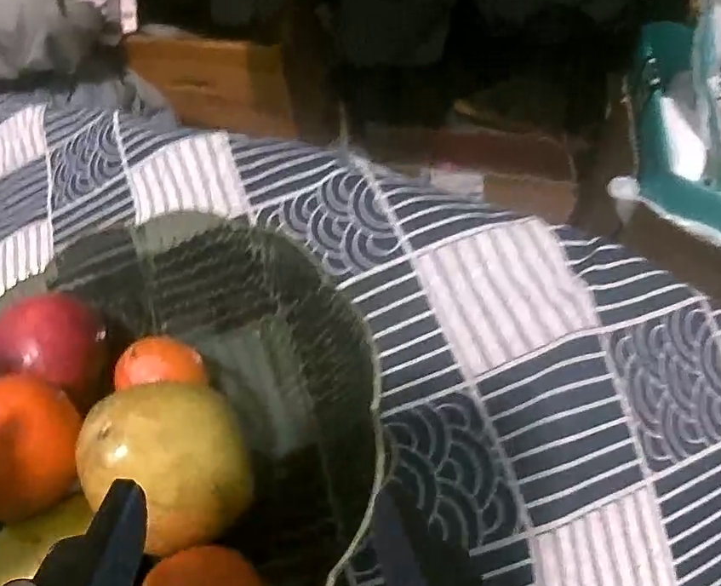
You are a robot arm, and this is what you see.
1. Can you tell how far the spot at column 290, row 476 is from the camera (meters)?
0.225m
2. Of the spot at column 170, row 370 and the spot at column 623, row 114, which has the smaller depth?
the spot at column 170, row 370
3. Does the spot at column 576, row 547 appear deeper in the image than the spot at column 230, row 80?
no
